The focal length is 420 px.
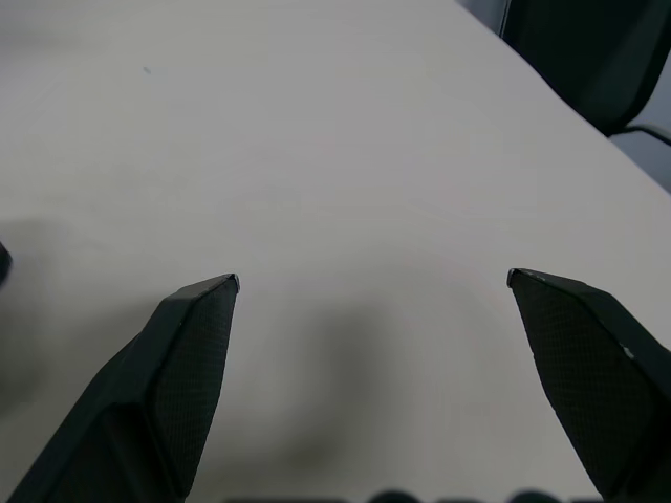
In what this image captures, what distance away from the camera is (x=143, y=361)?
2.50 inches

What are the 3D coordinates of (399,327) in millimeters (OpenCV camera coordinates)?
(23, 25, 136)

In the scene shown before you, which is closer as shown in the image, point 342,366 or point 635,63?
point 342,366

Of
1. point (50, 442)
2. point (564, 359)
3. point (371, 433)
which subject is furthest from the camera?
point (371, 433)

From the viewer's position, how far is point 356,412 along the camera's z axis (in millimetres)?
117

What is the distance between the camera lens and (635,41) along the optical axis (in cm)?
78.4

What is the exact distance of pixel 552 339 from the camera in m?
0.09

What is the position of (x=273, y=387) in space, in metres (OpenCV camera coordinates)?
(-0.016, 0.038, 0.114)

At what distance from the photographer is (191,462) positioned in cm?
7.2

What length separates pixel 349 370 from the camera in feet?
0.41

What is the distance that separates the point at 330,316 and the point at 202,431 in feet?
0.20

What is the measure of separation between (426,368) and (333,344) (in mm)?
30

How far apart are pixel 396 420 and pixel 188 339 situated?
7.1cm

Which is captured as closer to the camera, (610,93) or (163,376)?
(163,376)

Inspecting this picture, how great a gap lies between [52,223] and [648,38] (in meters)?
1.02

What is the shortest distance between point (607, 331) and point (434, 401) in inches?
2.51

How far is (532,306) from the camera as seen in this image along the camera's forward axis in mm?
94

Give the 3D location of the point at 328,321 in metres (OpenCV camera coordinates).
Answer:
(-0.001, 0.022, 0.132)

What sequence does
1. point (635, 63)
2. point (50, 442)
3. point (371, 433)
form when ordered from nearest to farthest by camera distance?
point (50, 442)
point (371, 433)
point (635, 63)

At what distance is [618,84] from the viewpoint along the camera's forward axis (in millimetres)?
829

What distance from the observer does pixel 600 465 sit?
6.9cm

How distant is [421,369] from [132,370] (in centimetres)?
9.0

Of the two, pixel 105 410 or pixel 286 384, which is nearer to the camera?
pixel 105 410
